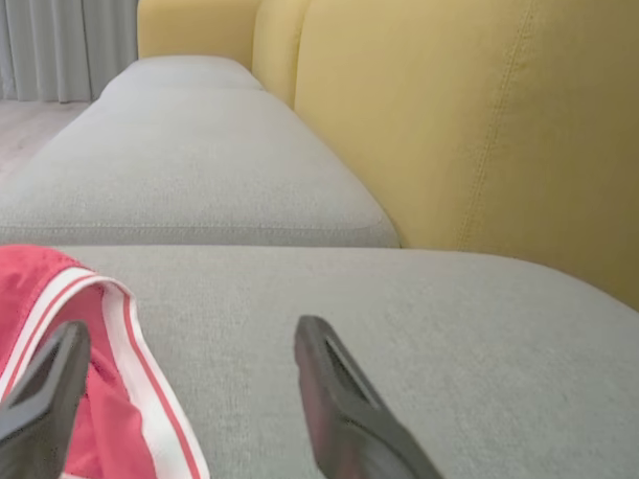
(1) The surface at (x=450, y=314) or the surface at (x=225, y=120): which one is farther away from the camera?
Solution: The surface at (x=225, y=120)
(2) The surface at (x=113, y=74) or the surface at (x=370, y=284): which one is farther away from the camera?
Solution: The surface at (x=113, y=74)
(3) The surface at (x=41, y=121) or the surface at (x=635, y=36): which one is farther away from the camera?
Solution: The surface at (x=41, y=121)
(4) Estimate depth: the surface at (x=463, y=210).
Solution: ~649mm
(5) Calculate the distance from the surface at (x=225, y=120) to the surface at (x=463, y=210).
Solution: ~550mm
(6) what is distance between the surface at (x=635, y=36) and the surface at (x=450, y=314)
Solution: ~361mm
